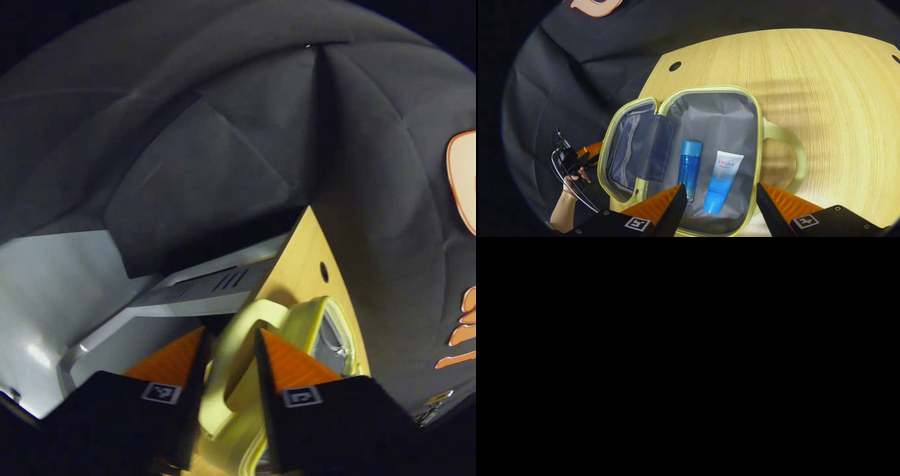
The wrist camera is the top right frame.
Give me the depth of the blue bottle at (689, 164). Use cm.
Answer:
25.2 cm
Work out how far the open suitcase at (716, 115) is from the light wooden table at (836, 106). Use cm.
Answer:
26.1 cm
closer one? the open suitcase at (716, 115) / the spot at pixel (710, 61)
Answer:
the open suitcase at (716, 115)
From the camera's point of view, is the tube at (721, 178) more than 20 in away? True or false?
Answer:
false
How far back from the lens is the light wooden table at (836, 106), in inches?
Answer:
7.2 in
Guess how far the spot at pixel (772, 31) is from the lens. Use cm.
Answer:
36.9 cm
